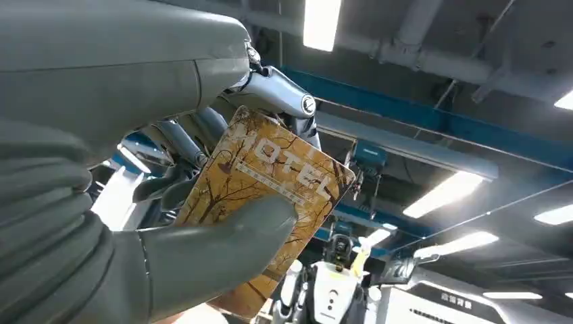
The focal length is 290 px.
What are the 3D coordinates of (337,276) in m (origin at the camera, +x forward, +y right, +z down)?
(1.629, 0.259, 0.637)

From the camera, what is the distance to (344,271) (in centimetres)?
167.2

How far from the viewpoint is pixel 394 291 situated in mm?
4172

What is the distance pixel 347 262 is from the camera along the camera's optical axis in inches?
67.65

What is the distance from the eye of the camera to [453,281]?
4.304 metres

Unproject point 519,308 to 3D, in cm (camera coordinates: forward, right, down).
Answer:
(407.2, 324.2, 206.9)

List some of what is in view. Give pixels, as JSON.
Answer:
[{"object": "card", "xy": [270, 183]}]

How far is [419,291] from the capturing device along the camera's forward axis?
419.8 cm

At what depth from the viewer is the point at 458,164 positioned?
2059 millimetres

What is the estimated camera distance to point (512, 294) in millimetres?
4006

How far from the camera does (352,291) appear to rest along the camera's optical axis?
5.252 feet
